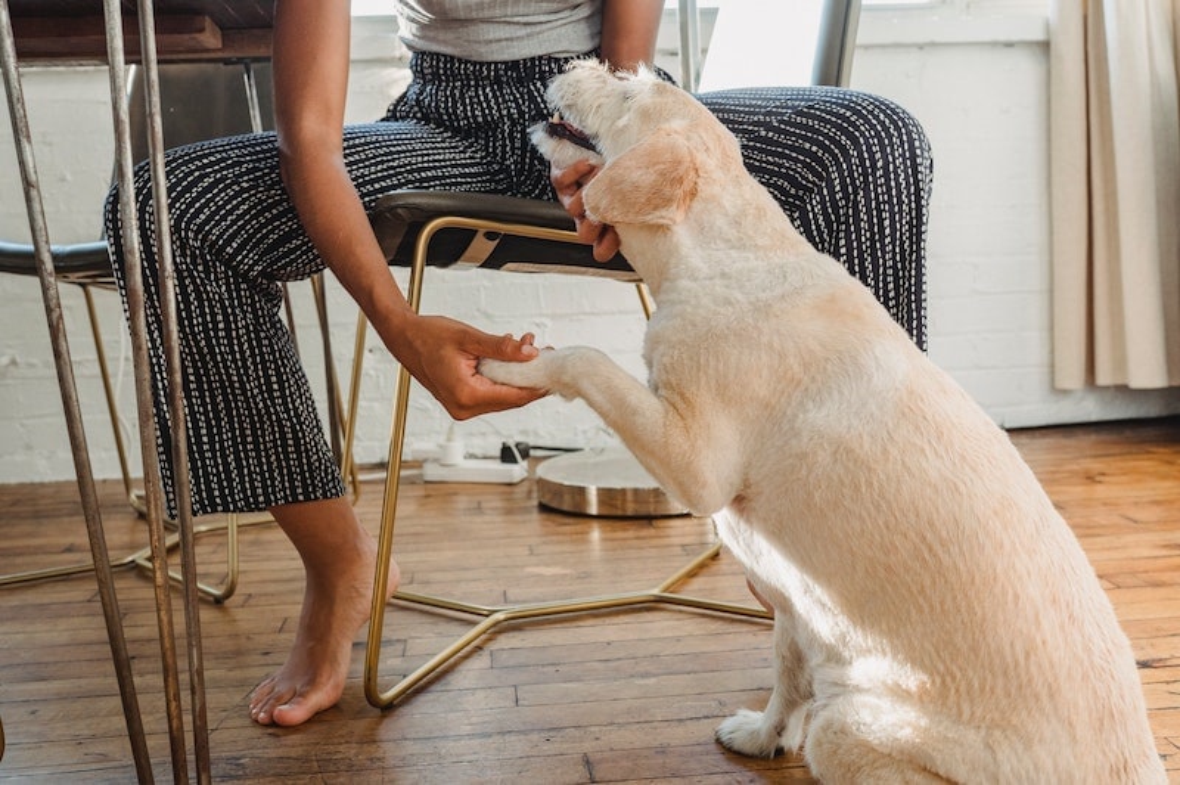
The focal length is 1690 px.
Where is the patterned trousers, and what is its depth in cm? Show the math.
Position in the image: (460, 149)
Edges: (148, 320), (915, 126)
Apparent size = sqrt((915 - 148)^2 + (320 - 126)^2) = 791 px
Physical size: about 74.5 cm
Depth = focal length * physical size / apparent size = 1690 * 74.5 / 791 = 159.2 cm
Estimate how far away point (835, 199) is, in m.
1.593
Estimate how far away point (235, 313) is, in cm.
156.2
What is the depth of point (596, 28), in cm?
179.5
